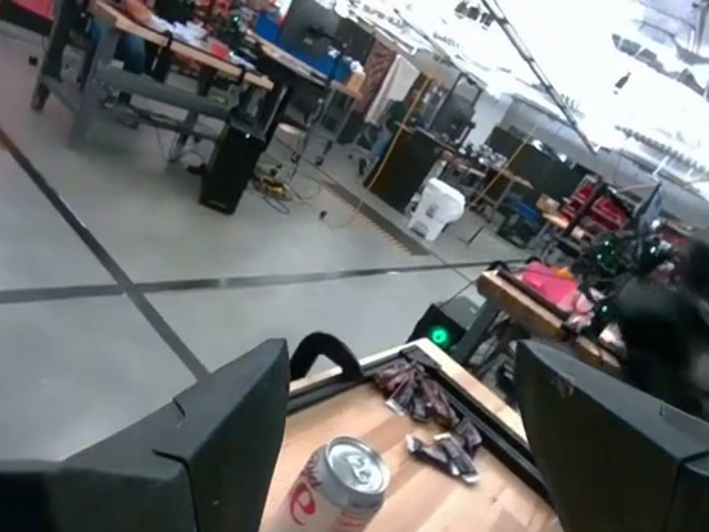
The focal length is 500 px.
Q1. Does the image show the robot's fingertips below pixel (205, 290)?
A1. Yes.

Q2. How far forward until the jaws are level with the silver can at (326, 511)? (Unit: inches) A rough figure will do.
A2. The silver can at (326, 511) is 7 inches ahead.

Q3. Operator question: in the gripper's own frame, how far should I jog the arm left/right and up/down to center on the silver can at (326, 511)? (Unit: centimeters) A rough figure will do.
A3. Go 4 centimeters left and 22 centimeters down.

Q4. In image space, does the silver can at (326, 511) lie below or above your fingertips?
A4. In the frame, the silver can at (326, 511) is below the fingertips.

